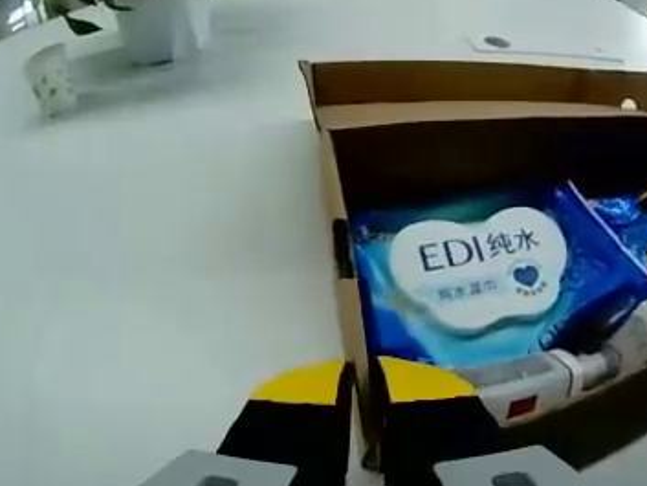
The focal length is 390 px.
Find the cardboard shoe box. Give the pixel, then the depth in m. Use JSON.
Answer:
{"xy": [499, 129], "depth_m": 0.205}

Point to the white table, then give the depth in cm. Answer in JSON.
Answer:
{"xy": [96, 266], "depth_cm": 26.4}

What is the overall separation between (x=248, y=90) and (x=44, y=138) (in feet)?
0.91

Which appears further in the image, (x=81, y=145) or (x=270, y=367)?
(x=81, y=145)

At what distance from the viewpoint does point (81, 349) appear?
222mm

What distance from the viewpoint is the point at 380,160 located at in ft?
0.71

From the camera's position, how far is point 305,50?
0.46 metres

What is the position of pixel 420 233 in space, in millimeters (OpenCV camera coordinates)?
(57, -5, 226)

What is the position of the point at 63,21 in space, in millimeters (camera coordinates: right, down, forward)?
(-749, -567, 763)

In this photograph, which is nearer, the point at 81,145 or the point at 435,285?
the point at 435,285

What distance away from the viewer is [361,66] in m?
0.32

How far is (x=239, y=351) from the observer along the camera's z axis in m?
0.22

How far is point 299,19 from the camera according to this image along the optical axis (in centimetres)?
54.6

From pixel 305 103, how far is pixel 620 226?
1.019 ft

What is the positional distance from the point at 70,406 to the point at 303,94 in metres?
0.36

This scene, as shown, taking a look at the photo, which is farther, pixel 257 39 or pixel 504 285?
pixel 257 39

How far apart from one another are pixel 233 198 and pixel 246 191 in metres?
0.01

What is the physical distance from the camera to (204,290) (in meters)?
0.25

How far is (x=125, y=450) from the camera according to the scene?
18.2 centimetres
